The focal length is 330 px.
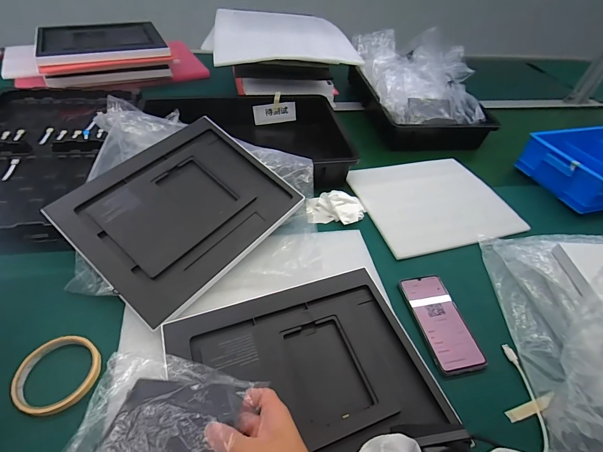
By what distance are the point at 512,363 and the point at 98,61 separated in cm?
106.7

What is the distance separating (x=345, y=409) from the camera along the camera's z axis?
37.6 cm

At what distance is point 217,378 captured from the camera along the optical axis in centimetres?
34.0

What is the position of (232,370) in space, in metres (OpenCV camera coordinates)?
(-0.082, 0.173, 0.389)

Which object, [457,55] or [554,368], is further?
[457,55]

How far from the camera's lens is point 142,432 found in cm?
29.1

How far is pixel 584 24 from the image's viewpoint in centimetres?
98.6

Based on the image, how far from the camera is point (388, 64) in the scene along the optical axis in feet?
2.747

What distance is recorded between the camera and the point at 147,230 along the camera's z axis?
47.6 cm

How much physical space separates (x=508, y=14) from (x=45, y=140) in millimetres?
1625

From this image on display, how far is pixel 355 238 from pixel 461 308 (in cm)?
19.5

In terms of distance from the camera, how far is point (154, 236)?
1.554ft

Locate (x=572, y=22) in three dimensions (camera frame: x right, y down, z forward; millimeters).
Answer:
(850, -640, 1021)

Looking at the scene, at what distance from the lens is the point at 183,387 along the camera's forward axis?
328mm

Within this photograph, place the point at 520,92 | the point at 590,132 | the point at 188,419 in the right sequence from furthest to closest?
the point at 520,92
the point at 590,132
the point at 188,419

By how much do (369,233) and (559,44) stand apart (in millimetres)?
1054

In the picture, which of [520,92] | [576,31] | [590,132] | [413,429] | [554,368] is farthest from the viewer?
[520,92]

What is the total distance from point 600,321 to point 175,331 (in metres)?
0.561

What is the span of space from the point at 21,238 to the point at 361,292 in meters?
0.511

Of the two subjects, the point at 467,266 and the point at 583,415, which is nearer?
the point at 583,415

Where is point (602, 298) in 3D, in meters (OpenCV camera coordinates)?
(0.417, 0.101, 0.452)

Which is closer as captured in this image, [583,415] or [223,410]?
[223,410]

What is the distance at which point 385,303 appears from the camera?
470mm
